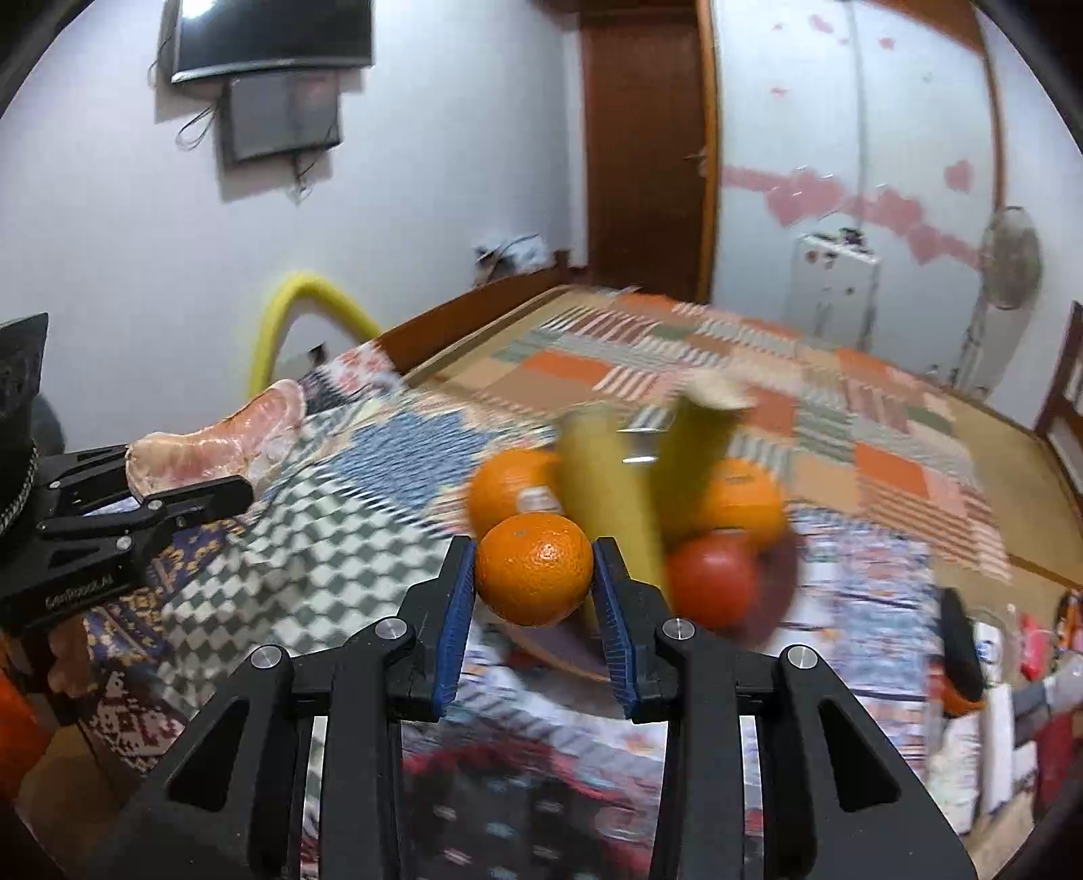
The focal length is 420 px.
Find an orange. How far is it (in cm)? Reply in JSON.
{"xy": [535, 569], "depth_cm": 10.2}
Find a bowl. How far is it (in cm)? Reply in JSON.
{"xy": [782, 576], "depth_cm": 19.2}
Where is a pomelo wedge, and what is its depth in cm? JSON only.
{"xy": [224, 441], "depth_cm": 16.0}
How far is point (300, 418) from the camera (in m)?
0.19
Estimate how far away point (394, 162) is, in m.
1.25
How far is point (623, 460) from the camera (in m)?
0.18
